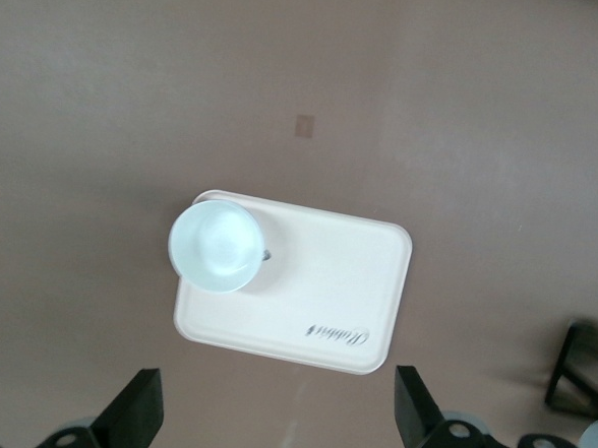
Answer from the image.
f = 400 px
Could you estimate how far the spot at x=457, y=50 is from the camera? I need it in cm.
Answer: 50.5 cm
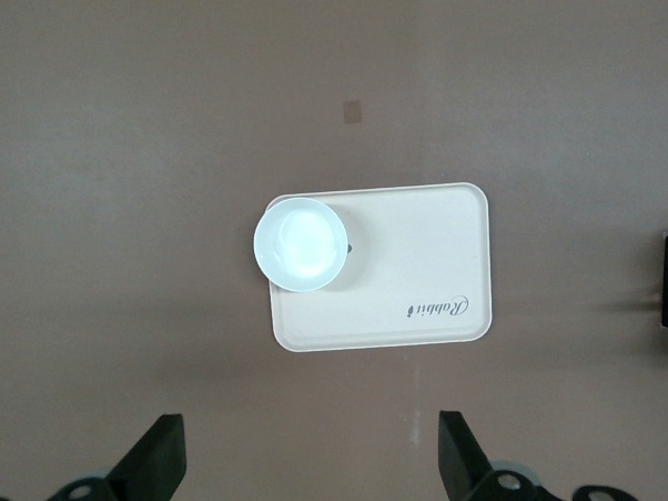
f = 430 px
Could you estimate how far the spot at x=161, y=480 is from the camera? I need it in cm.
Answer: 13.0 cm
